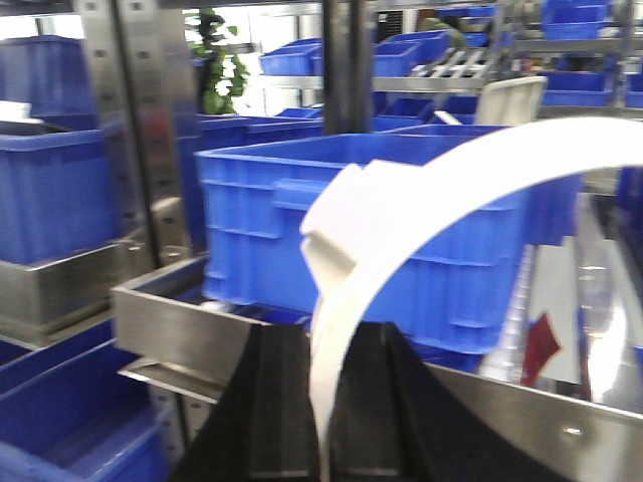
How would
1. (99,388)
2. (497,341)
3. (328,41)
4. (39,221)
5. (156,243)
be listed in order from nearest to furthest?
(497,341) < (39,221) < (156,243) < (328,41) < (99,388)

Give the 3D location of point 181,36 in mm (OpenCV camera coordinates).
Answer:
(-168, -233, 603)

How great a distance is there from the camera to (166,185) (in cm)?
64.9

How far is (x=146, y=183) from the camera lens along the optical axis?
0.634 m

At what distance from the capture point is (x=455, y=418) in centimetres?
7.9

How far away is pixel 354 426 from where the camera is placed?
84 mm

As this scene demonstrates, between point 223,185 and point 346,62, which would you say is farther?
point 346,62

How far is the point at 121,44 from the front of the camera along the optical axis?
583mm

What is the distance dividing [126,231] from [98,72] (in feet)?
0.647

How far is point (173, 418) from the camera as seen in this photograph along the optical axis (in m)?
0.723

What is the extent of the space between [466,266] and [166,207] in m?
0.416

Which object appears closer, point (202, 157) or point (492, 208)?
point (492, 208)

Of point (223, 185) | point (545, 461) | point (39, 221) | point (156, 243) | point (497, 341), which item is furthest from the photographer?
point (156, 243)

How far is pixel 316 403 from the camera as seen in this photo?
0.300 ft

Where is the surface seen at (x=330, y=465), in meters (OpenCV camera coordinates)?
(0.002, 0.038, 0.078)

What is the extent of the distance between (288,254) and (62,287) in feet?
1.076

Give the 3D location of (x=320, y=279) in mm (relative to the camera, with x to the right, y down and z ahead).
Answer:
(0, 12, 112)

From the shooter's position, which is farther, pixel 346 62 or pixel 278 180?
pixel 346 62

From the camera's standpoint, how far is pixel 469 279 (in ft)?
1.375

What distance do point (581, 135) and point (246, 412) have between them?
8.0 centimetres

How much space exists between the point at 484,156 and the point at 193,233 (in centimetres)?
60.7

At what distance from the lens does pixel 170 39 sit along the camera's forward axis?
1.934 ft

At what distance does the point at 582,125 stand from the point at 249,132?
98.4 cm
